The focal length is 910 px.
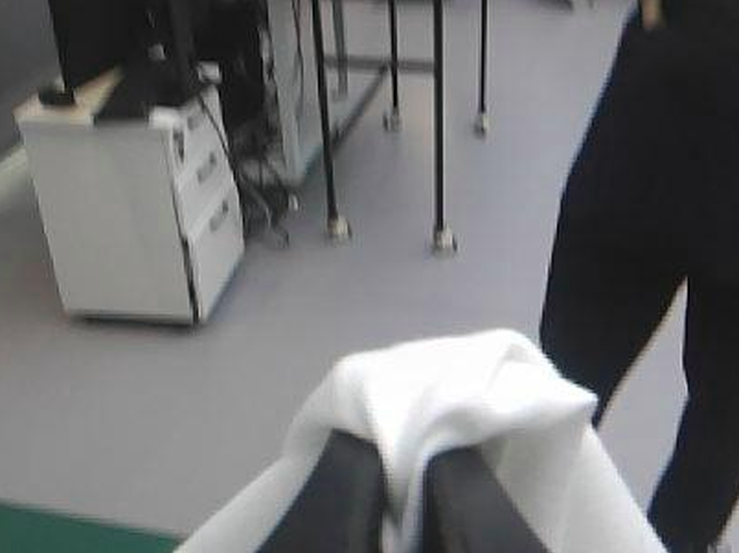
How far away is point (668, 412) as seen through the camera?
2.262m

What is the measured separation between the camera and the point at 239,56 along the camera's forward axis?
3023 mm

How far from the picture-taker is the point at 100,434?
2.315m

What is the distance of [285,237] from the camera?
10.289 ft

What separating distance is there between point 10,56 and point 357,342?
209.5 centimetres

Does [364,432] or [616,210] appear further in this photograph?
[616,210]

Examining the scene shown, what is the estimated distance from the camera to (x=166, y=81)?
7.972 ft

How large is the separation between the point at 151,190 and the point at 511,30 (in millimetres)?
3202

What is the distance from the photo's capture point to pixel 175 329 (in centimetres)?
269.1

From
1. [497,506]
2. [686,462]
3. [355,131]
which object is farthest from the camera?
[355,131]

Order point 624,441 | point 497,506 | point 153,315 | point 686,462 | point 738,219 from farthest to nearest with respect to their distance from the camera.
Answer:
point 153,315 > point 624,441 > point 686,462 > point 738,219 > point 497,506

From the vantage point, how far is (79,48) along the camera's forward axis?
2177mm

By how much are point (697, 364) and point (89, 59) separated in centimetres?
157.1

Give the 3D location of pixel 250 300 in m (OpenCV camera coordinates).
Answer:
(-0.365, 0.073, 2.808)

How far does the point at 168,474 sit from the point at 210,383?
348 millimetres

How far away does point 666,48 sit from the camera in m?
1.154

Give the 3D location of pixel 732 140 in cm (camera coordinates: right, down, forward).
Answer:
(46.9, -17.6, 116.3)

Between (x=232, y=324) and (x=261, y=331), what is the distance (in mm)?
103

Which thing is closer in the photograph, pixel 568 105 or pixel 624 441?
pixel 624 441

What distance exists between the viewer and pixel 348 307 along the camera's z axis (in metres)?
2.755

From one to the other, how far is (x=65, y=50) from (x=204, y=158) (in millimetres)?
548

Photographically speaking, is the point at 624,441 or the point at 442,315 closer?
the point at 624,441

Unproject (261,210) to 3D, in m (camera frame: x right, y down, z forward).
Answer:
(-0.372, -0.230, 3.145)
